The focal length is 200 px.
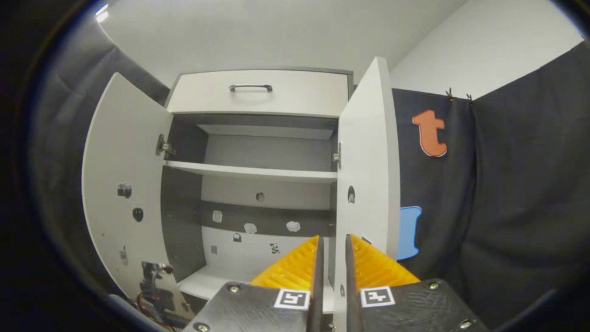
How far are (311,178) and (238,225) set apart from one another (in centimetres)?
40.4

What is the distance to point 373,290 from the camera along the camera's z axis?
0.218ft

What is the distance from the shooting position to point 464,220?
23.62 inches

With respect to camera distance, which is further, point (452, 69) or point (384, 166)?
point (452, 69)

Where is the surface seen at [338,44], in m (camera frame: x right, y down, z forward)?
(0.379, -1.384, 1.573)

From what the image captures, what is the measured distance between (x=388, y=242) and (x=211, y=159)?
2.273ft

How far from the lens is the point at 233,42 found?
5.107 feet

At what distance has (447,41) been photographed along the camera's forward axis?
0.919 meters

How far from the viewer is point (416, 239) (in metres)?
0.642

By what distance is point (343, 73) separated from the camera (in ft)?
1.553

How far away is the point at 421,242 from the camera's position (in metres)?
0.635

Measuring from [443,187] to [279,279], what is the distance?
2.780ft

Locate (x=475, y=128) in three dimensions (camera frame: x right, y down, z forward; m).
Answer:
(0.908, -0.210, 0.657)

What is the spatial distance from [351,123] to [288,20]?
165.8 centimetres

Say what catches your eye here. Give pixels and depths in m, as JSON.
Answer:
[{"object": "drawer", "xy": [257, 92], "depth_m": 0.456}]

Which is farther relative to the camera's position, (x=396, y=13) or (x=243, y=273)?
(x=396, y=13)

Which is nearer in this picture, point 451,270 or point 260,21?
point 451,270

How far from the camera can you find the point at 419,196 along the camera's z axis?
26.18 inches
